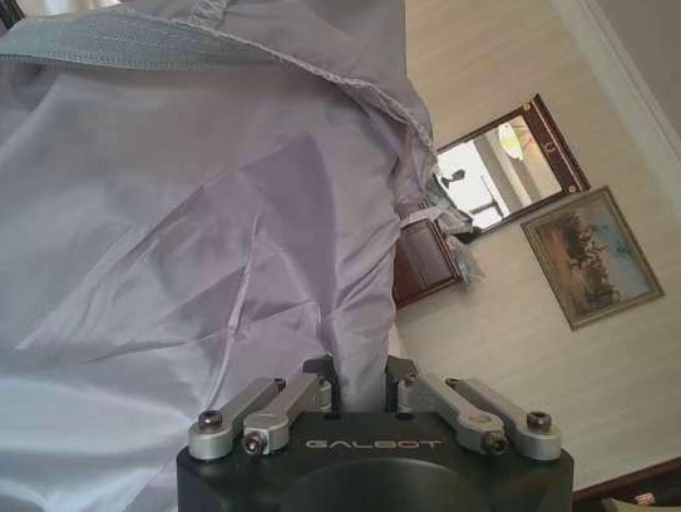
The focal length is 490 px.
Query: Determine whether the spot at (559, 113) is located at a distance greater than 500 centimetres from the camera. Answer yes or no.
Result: No.
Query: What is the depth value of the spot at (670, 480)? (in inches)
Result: Roughly 120.3 inches.
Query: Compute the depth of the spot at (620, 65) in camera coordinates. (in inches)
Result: Roughly 133.6 inches.
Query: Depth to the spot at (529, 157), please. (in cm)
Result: Roughly 346.6 centimetres.
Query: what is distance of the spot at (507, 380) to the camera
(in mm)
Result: Roughly 3454 millimetres.
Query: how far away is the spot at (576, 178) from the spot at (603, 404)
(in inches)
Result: Roughly 60.4 inches.
